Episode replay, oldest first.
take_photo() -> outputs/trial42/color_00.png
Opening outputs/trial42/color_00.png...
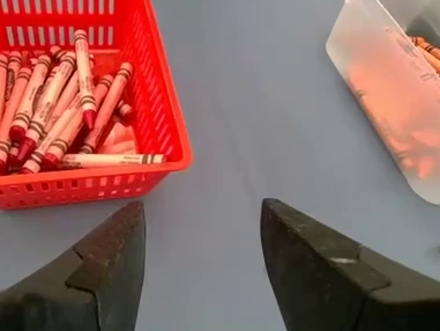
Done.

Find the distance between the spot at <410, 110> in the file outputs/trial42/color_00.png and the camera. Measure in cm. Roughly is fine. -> 28 centimeters.
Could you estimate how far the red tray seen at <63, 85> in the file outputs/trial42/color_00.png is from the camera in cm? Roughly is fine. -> 22 centimeters.
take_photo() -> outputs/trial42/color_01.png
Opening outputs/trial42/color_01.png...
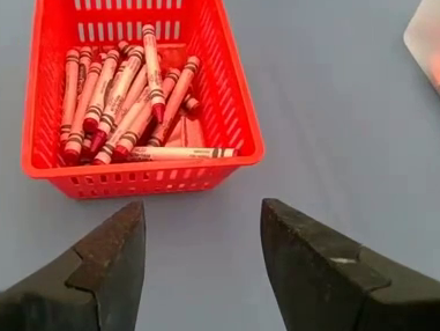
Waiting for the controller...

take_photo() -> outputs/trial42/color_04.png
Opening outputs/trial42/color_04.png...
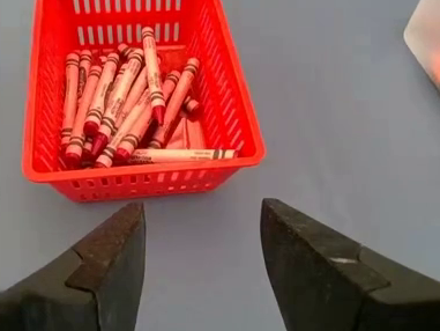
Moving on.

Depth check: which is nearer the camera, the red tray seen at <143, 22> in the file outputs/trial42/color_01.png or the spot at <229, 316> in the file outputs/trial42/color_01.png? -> The spot at <229, 316> in the file outputs/trial42/color_01.png.
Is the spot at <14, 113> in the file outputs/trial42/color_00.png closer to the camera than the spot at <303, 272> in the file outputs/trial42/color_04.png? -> No.
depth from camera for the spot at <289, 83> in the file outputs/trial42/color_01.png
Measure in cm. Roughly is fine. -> 29 centimeters.
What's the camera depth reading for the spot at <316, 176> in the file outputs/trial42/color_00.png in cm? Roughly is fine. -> 28 centimeters.
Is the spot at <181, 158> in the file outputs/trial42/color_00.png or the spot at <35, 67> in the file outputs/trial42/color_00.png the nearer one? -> The spot at <181, 158> in the file outputs/trial42/color_00.png.
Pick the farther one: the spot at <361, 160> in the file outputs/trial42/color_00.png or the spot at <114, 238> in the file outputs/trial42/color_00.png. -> The spot at <361, 160> in the file outputs/trial42/color_00.png.
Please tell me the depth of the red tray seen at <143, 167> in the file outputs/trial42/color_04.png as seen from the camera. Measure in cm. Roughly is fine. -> 17 centimeters.
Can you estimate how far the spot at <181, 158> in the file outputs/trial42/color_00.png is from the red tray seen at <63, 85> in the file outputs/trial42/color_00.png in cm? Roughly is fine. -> 10 centimeters.
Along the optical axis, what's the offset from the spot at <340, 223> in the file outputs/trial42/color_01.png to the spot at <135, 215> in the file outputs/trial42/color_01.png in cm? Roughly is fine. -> -15 centimeters.
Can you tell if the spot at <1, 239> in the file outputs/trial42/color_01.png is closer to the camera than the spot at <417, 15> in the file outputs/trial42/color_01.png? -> Yes.
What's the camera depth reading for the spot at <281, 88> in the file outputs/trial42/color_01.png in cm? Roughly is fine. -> 29 centimeters.
